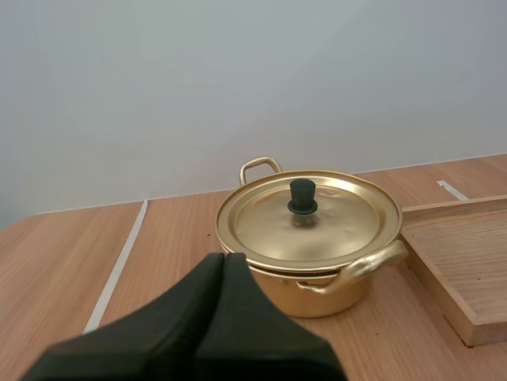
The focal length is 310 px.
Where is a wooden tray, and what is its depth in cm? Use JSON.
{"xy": [455, 240], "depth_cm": 32.9}
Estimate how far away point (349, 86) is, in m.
0.442
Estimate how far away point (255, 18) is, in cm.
39.1
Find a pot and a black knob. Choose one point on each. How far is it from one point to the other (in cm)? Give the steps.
Pot: pixel (314, 232), depth ≈ 26.2 cm
Black knob: pixel (302, 204), depth ≈ 28.2 cm
Difference in the image plane ≈ 2.4 cm
Depth difference = 28.2 - 26.2 = 2.0 cm
Straight-line distance = sqrt(difference in the image plane^2 + depth difference^2) = sqrt(2.4^2 + 2.0^2) = 3.1 cm
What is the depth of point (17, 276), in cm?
36.7
